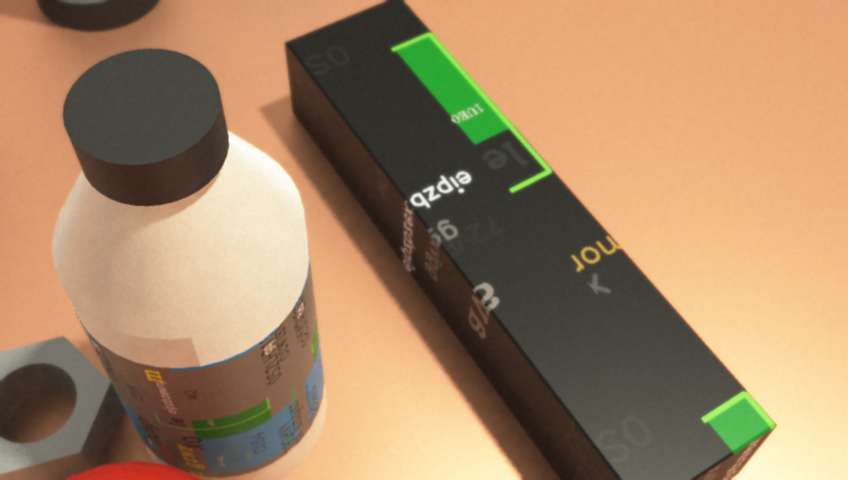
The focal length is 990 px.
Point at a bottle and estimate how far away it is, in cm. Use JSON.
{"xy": [190, 271], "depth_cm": 20.5}
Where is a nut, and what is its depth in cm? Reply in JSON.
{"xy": [85, 425], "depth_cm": 28.0}
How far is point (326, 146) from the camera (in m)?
0.354
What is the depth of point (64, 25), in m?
0.395
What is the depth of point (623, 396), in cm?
27.1
